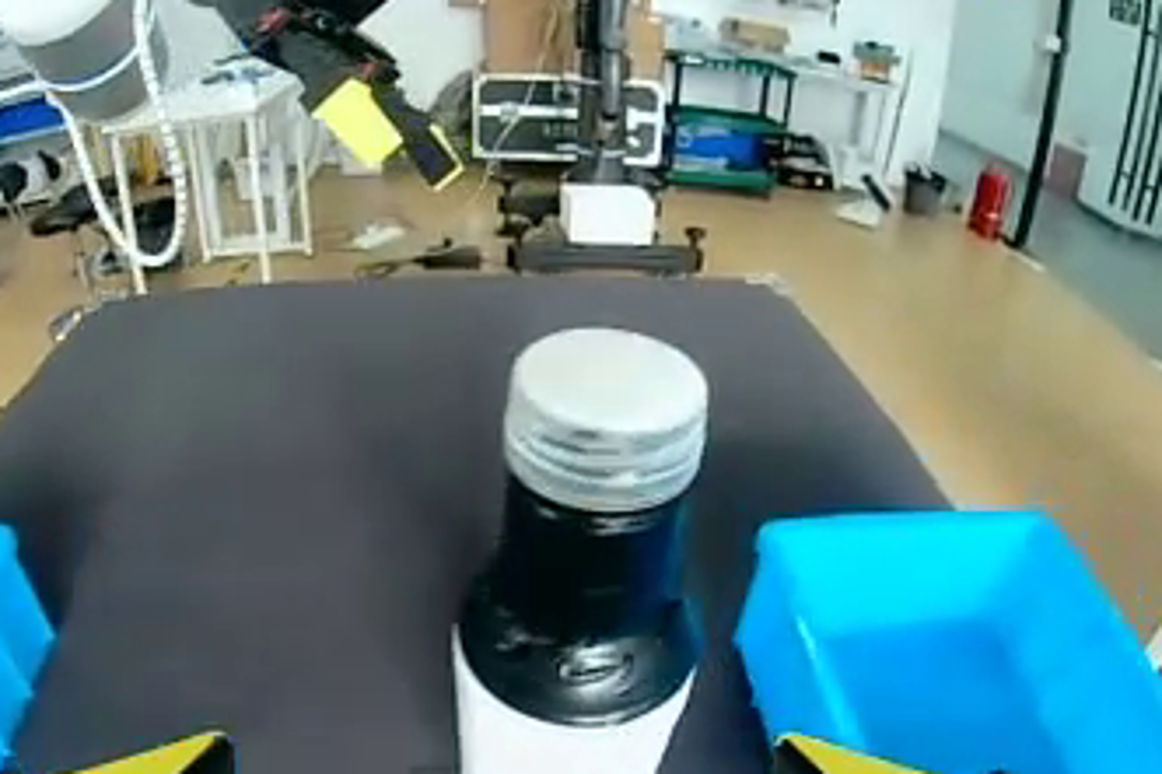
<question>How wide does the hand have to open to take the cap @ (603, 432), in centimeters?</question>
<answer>4cm.</answer>
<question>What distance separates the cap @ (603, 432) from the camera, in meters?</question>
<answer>0.13m.</answer>
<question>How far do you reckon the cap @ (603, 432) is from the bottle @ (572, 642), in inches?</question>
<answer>2in.</answer>
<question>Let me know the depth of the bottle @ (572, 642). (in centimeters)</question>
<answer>16cm.</answer>
